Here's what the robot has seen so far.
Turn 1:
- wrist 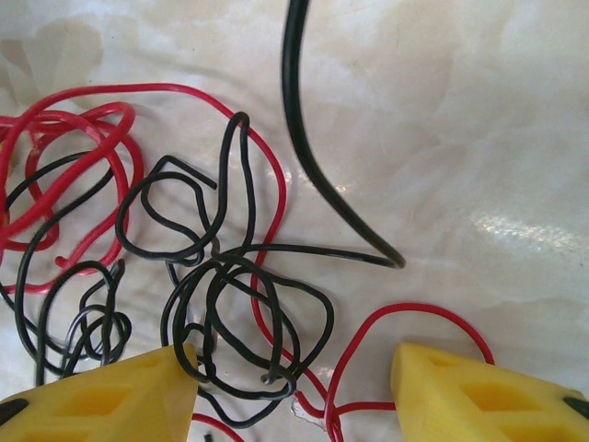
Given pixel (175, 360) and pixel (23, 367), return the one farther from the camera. pixel (23, 367)
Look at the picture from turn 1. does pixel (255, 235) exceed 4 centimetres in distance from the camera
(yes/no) yes
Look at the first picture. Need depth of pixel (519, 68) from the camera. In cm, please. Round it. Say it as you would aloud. eight centimetres
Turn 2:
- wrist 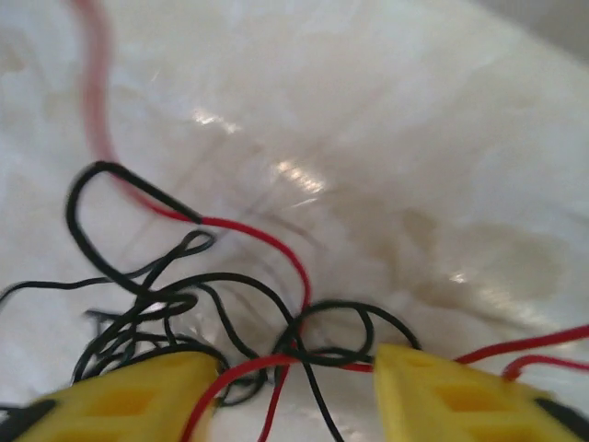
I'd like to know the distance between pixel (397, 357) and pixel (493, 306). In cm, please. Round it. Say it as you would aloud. three centimetres
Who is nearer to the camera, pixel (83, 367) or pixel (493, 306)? pixel (493, 306)
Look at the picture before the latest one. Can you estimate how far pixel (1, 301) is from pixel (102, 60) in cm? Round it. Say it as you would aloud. nine centimetres
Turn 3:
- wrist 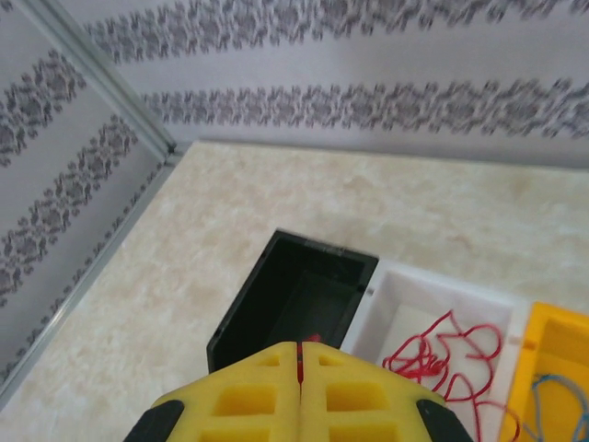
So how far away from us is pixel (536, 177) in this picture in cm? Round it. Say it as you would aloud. forty centimetres
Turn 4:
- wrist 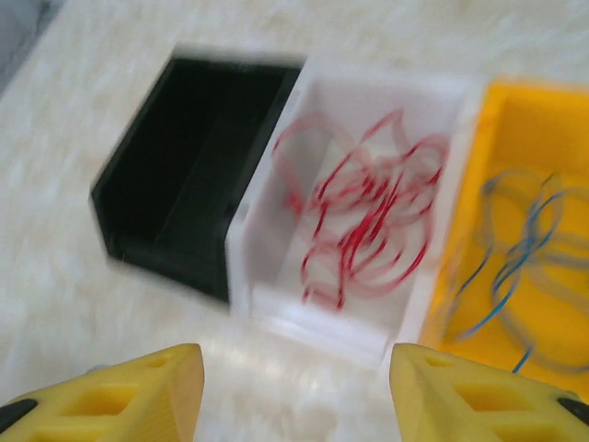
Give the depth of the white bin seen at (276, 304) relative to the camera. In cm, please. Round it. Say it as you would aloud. twenty-three centimetres
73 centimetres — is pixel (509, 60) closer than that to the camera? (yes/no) yes
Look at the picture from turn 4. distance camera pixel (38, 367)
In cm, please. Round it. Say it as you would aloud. thirty-one centimetres
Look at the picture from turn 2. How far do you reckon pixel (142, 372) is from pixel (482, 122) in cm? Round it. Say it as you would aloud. nine centimetres
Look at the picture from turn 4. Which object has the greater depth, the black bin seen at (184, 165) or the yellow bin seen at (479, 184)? the black bin
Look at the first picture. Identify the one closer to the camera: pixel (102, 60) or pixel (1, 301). pixel (102, 60)
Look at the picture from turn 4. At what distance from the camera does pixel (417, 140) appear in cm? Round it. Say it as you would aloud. twenty-eight centimetres
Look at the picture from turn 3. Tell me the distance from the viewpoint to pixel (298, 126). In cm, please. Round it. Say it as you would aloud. fifty-five centimetres
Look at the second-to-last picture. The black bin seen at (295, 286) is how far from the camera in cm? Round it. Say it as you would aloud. forty-three centimetres
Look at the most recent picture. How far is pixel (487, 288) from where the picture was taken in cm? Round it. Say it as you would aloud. twenty-four centimetres
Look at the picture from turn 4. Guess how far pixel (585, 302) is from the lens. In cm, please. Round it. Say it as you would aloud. twenty-two centimetres
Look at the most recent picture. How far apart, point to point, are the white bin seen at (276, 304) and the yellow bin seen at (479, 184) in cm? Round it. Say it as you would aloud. fourteen centimetres
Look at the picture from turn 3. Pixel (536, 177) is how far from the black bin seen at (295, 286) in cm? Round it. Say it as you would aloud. thirty centimetres
